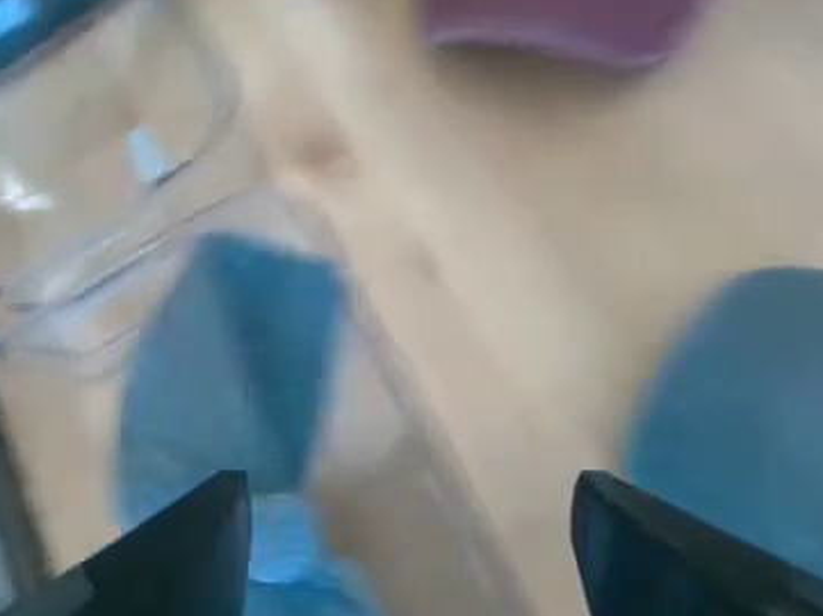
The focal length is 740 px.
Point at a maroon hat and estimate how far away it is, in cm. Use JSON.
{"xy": [614, 21], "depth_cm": 33.4}
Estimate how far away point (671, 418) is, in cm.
27.7
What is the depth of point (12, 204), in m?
0.440
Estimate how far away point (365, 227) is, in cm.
37.2
